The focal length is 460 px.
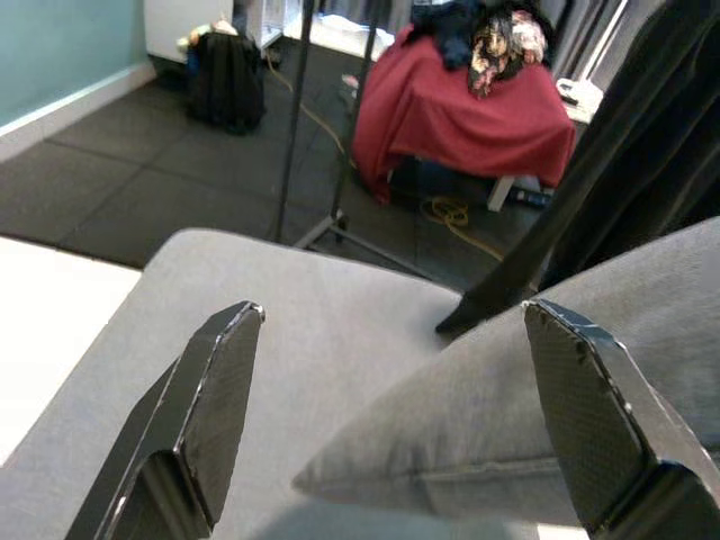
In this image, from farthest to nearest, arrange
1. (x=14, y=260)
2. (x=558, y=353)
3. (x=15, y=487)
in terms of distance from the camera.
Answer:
(x=14, y=260) > (x=15, y=487) > (x=558, y=353)

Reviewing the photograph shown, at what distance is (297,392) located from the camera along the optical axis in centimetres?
53.2

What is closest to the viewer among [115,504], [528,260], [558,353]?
[115,504]

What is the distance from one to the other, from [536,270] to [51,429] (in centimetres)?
56.5

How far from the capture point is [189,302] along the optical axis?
1.965 ft

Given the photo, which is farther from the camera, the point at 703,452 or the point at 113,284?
the point at 113,284

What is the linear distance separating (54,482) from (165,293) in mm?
246

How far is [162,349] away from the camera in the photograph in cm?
53.8

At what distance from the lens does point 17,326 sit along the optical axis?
892 millimetres

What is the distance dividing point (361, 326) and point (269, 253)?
7.62 inches

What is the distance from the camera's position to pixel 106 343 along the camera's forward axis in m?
0.535

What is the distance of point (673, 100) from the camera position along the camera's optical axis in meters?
0.500

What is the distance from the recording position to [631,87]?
0.474 m

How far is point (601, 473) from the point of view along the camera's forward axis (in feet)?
0.251

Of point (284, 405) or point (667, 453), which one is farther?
point (284, 405)

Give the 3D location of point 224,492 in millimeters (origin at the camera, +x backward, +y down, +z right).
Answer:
(-85, 41, -26)

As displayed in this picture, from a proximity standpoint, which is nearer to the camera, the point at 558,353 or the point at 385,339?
the point at 558,353

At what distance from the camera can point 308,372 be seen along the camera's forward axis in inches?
21.95

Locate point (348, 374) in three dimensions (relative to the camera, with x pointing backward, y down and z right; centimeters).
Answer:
(-57.0, 12.7, -2.2)

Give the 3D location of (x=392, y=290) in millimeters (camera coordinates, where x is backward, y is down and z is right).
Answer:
(-717, 30, 41)

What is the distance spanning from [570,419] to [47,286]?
3.761 ft

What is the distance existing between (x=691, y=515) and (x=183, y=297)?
1.995ft

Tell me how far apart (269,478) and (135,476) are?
43.2 cm
